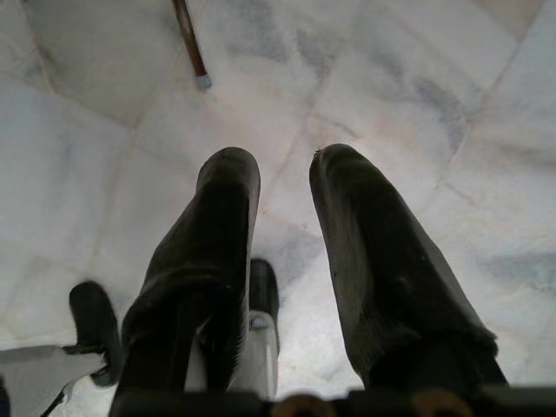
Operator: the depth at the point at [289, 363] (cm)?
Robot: 65
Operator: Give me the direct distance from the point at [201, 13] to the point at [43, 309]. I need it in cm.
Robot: 63
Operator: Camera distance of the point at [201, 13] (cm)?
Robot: 66
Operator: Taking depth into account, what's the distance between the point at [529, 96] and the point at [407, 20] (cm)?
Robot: 28
